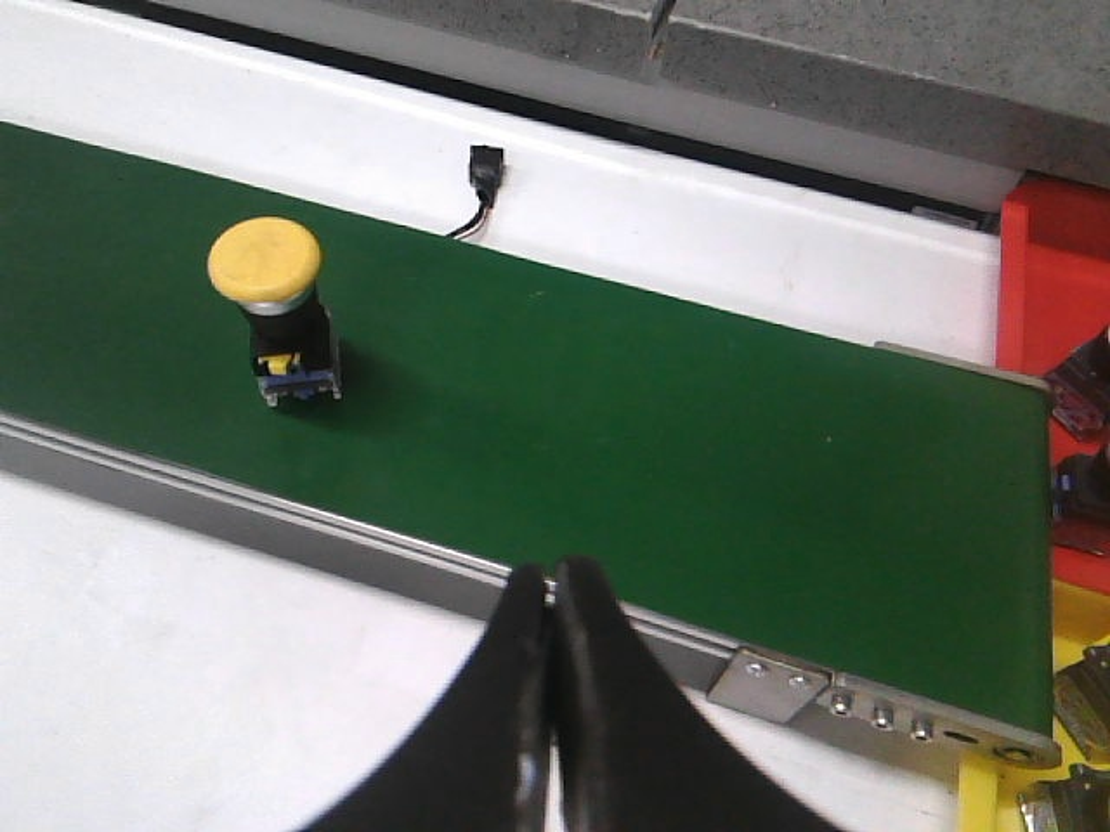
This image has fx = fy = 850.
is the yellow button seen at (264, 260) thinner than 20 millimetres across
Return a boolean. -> false
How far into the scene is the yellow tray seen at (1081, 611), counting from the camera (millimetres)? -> approx. 369 millimetres
